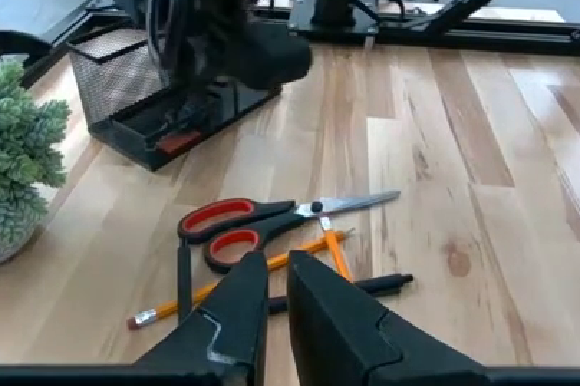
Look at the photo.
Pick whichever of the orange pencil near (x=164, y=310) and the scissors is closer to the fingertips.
The orange pencil.
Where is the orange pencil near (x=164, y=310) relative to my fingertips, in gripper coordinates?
0.064 m left / 0.127 m down / 0.175 m forward.
